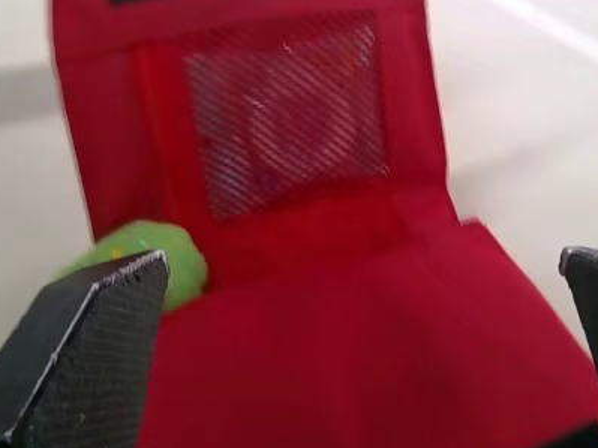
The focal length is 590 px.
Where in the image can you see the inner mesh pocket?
(287, 110)

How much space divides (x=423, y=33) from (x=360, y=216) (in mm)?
92

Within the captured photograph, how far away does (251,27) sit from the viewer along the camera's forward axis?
0.855 ft

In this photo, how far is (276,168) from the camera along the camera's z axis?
281mm

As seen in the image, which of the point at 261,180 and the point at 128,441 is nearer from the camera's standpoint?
the point at 128,441

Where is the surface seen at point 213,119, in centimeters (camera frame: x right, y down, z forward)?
(-3.9, -4.8, 27.0)

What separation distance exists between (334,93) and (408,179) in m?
0.06

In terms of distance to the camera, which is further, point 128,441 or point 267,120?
point 267,120

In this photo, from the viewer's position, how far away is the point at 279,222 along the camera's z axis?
28.3cm

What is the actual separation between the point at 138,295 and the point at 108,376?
1.6 cm

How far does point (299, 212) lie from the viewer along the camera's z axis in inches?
11.27

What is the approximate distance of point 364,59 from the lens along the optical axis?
27.5cm

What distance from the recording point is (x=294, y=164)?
0.28 meters

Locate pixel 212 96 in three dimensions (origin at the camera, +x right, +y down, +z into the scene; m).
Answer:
(-0.039, -0.058, 0.267)

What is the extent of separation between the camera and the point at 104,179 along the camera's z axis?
0.27 m

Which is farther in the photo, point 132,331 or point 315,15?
point 315,15

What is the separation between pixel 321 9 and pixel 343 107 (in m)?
0.04

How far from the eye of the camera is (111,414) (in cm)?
7.4
